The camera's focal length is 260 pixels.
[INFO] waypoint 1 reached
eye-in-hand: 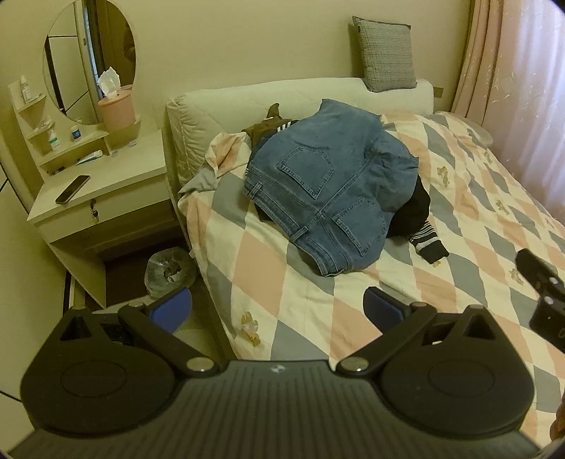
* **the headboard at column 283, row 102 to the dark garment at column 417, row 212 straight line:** 69 cm
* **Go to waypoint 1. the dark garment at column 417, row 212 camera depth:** 68 cm
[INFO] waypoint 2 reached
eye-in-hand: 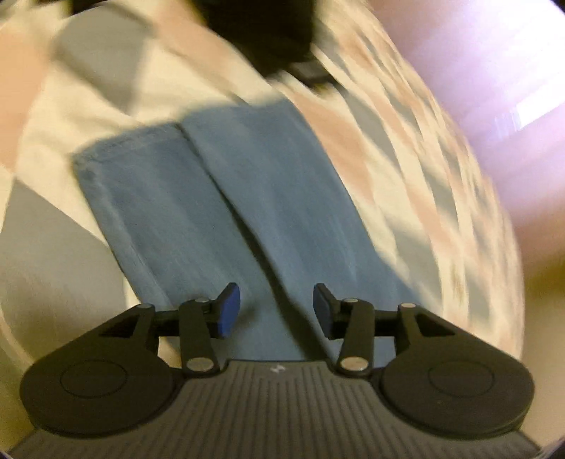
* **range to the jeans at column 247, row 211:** 22 cm
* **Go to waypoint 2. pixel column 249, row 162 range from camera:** 24 cm
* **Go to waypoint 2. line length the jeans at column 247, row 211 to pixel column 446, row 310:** 40 cm
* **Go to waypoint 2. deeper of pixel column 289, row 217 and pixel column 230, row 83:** pixel column 230, row 83
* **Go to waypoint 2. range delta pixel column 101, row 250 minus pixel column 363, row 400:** 11 cm
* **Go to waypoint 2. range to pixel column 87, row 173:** 16 cm
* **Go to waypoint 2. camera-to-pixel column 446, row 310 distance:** 38 cm
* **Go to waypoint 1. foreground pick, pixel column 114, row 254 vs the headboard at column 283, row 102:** the headboard at column 283, row 102
